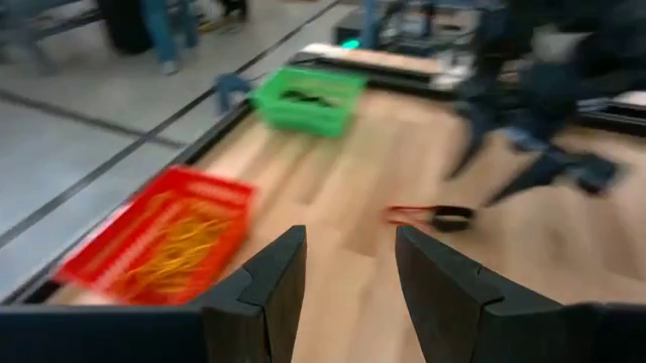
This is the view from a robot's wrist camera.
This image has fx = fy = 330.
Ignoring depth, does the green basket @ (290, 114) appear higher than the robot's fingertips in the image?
yes
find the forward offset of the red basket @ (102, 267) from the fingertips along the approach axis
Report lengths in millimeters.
161
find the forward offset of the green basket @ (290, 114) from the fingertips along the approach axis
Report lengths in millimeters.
408
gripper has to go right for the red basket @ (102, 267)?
no
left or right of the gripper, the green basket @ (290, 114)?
left
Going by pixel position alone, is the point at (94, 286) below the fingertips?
yes
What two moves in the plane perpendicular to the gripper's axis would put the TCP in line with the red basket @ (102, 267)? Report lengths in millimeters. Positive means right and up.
-219, -121
